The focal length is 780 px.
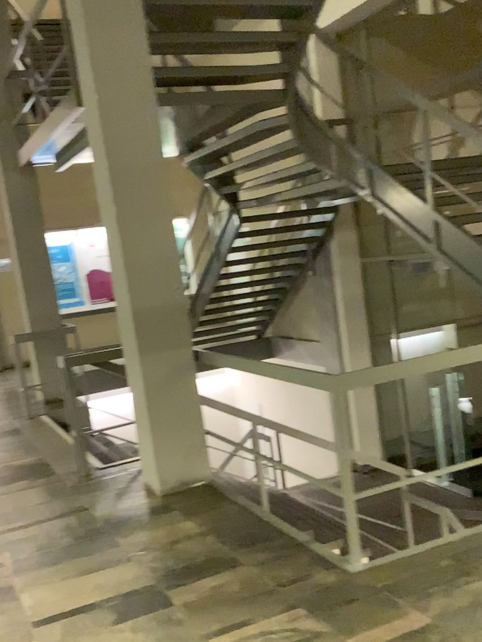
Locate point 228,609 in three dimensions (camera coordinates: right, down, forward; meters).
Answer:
(-0.05, 1.22, 3.25)

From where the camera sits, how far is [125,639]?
3102 millimetres

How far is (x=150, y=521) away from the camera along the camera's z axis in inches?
177

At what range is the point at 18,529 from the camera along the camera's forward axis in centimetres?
469

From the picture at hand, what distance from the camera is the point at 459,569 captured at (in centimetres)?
332

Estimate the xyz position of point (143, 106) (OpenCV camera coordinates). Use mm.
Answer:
(-589, -1300, 4822)

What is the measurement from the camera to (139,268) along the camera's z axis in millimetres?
4885

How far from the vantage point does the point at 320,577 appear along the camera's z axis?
11.4 ft

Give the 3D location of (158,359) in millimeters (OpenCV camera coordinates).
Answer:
(-521, 248, 4951)

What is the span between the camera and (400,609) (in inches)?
120

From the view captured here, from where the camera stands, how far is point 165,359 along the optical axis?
196 inches

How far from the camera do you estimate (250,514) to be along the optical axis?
4.47 m
